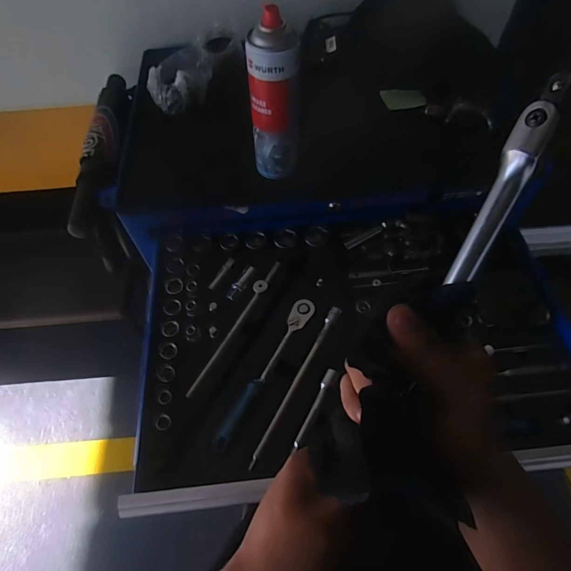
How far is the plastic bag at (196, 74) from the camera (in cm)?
70.1
